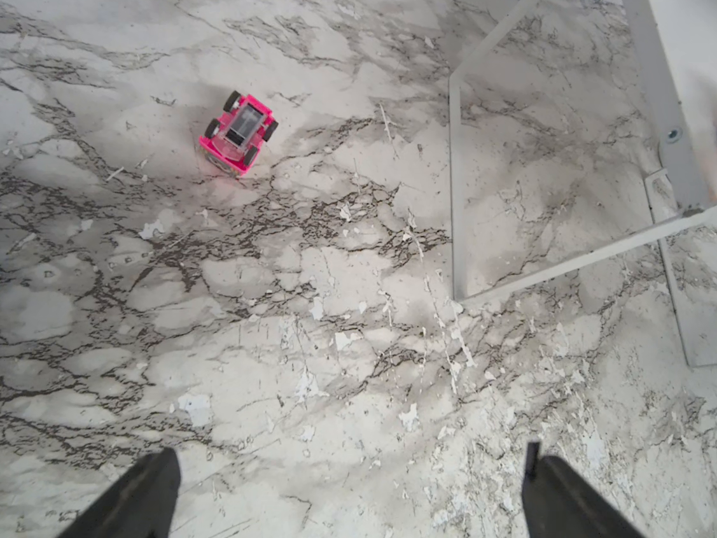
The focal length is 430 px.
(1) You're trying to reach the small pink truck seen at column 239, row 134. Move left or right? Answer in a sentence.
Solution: In this image, the small pink truck seen at column 239, row 134 sits on the gripper's left.
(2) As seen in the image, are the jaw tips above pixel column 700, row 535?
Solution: Yes.
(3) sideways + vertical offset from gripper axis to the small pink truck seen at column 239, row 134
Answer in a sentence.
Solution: To center the small pink truck seen at column 239, row 134 on the tool axis, the gripper moves 61 millimeters to the left and 24 millimeters up.
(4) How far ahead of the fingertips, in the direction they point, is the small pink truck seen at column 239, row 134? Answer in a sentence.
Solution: Depth-wise, along the approach, the small pink truck seen at column 239, row 134 lies in front of the fingers by 174 millimeters.
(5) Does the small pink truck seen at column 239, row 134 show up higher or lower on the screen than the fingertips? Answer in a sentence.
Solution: In the image, the small pink truck seen at column 239, row 134 appears higher than the fingertips.
